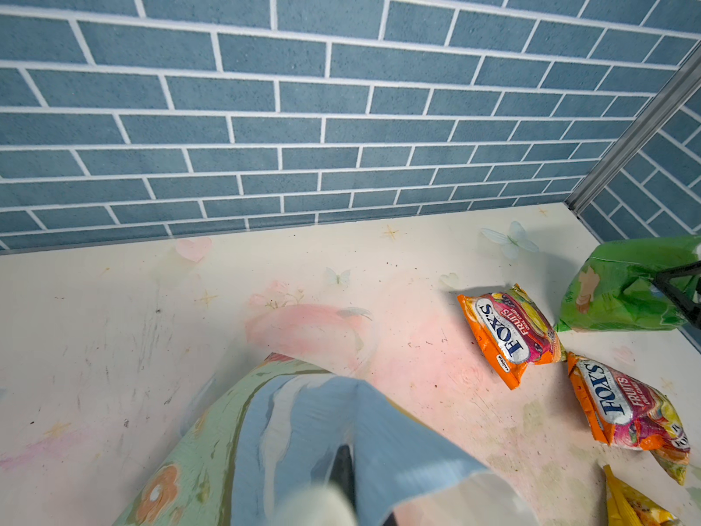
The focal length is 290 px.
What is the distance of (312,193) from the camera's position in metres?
0.52

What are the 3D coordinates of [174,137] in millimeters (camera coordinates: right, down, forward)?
(-229, -150, 398)

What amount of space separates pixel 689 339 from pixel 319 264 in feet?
2.40

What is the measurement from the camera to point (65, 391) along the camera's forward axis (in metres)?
0.33

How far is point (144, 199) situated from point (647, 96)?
34.96 inches

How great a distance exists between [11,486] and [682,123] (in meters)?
1.08

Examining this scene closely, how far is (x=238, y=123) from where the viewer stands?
40.6 cm

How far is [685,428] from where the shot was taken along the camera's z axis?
408 millimetres

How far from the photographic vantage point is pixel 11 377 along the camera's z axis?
33.0cm

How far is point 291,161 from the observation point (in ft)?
1.53

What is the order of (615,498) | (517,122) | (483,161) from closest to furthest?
(615,498) → (517,122) → (483,161)

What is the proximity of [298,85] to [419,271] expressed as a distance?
315 millimetres

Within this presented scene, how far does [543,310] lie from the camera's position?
1.641 ft

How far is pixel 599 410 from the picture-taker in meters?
0.35

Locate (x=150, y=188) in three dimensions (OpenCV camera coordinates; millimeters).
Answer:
(-291, -99, 440)

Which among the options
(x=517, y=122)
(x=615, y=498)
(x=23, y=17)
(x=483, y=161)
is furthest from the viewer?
(x=483, y=161)

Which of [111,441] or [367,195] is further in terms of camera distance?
[367,195]

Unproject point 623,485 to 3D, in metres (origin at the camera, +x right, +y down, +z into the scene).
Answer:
(0.327, 0.247, 0.330)

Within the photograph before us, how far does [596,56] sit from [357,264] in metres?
0.47

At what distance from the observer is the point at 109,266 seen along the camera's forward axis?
43.2 cm

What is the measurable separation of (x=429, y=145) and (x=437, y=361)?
1.087 ft

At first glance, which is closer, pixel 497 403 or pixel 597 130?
pixel 497 403

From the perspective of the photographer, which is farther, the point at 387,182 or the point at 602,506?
the point at 387,182
